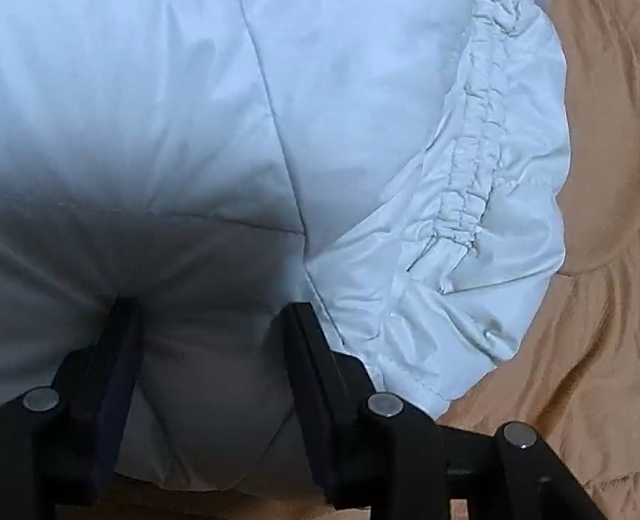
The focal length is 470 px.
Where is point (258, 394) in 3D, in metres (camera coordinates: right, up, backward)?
(-0.015, -0.036, -0.120)

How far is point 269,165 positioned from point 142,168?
29 mm

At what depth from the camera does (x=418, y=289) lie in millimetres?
150

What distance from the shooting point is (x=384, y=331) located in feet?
0.47

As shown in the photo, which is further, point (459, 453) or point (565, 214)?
point (565, 214)

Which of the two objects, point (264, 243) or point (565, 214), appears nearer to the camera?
point (264, 243)

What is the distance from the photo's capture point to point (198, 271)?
10.9cm

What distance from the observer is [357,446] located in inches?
3.13

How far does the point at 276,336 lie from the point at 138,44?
7.9cm

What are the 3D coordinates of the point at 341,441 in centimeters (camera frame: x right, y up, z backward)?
(0.5, -3.2, -8.0)

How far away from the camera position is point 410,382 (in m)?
0.15

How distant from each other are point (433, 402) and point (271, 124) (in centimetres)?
10.8

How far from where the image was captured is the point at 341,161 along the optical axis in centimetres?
11.0

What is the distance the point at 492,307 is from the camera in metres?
0.16

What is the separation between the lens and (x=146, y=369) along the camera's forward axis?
113 millimetres

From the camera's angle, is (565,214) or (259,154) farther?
(565,214)

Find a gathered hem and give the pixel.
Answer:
(479,152)

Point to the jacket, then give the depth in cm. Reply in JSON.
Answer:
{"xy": [63, 1], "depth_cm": 7.5}

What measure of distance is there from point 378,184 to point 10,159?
9.0 centimetres
